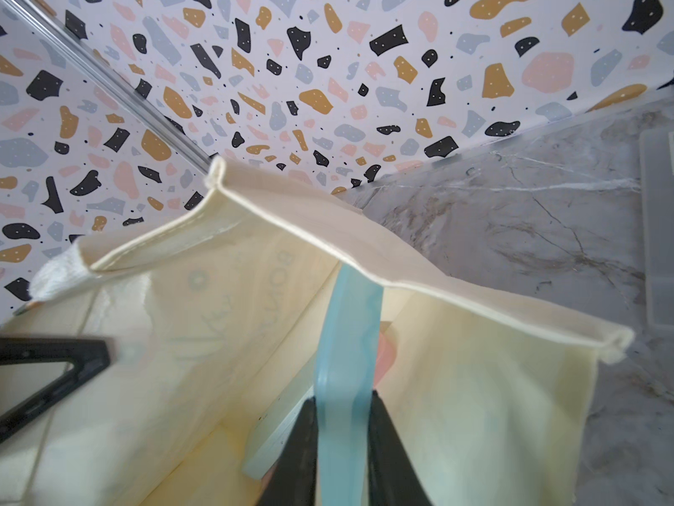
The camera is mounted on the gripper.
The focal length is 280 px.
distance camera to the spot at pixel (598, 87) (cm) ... 37.6
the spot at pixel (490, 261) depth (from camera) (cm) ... 35.0
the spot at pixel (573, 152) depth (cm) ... 35.7
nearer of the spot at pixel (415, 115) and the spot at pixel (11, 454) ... spot at pixel (11, 454)
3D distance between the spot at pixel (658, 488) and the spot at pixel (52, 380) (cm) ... 38.6
